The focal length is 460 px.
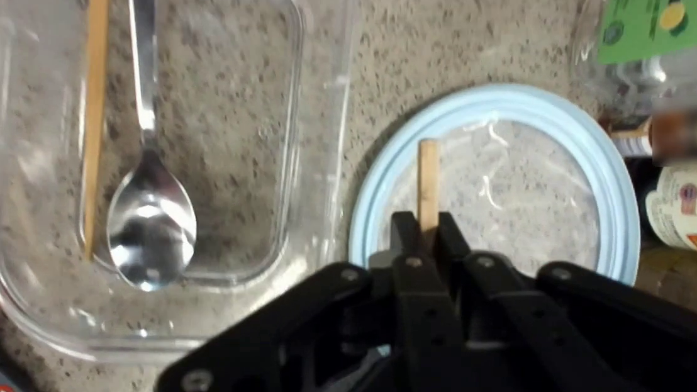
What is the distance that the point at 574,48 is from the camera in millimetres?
294

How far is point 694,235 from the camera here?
262 millimetres

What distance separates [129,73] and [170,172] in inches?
2.15

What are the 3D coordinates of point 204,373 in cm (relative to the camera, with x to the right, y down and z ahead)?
(-2.7, 3.3, 8.6)

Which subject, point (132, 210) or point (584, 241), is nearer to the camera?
point (132, 210)

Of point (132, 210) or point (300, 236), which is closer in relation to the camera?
point (132, 210)

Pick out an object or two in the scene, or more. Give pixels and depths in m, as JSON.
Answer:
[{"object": "metal spoon", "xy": [151, 226], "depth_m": 0.218}, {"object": "wooden stick", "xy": [429, 168], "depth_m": 0.159}]

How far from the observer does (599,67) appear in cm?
27.4

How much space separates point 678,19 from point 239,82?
8.65 inches

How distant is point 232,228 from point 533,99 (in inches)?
7.50

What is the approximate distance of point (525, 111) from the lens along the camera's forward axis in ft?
0.92

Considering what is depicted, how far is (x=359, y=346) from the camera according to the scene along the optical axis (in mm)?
123

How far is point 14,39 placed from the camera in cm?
21.6

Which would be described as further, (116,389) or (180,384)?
(116,389)

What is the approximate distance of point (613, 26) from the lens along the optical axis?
0.865 ft

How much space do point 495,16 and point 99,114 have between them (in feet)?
0.74

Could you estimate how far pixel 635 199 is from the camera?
0.30m

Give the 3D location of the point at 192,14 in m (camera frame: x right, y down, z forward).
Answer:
(-0.080, -0.093, 0.236)
